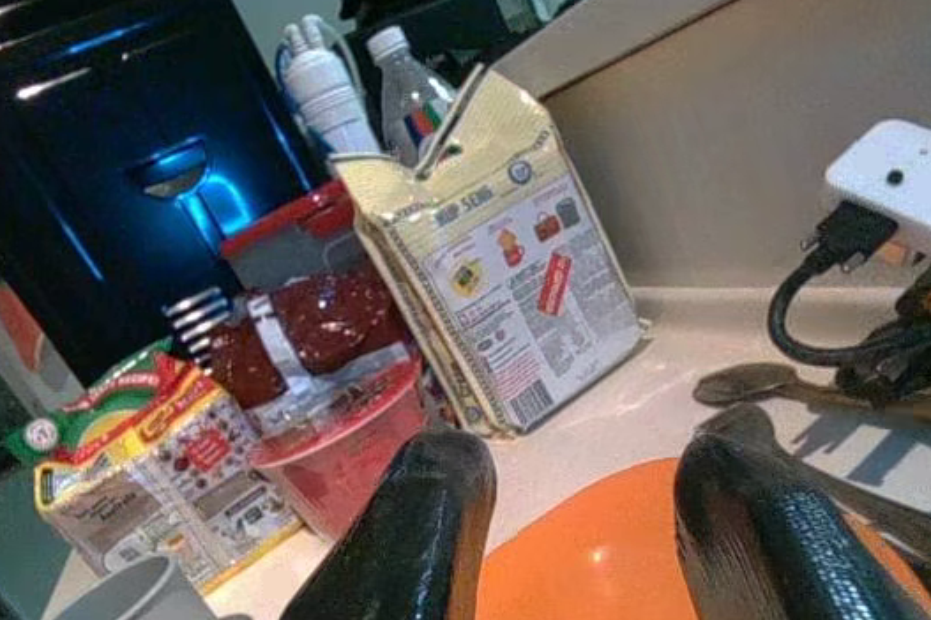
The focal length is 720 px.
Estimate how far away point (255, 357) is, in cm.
52.7
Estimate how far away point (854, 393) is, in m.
0.334
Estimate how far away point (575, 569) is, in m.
0.328
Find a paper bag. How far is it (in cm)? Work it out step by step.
Position in the image: (491, 276)
Endpoints: (435, 141), (574, 397)
Size in pixels = √((574 − 435)² + (397 − 141)²) = 291 px
Real size ≈ 21.2 cm
Distance = focal length × real size / size in pixels = 720 × 21.2 / 291 = 52.5 cm
